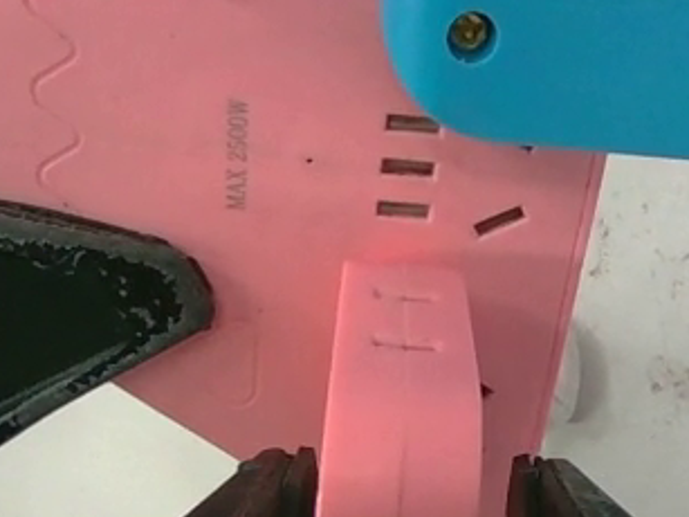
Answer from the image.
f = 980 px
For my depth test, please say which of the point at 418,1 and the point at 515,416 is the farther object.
The point at 515,416.
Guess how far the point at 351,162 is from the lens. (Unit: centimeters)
13.7 cm.
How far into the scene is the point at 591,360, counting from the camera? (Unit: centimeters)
30.1 cm.
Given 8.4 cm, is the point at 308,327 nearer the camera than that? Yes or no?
No.
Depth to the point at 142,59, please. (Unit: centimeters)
13.1 cm.
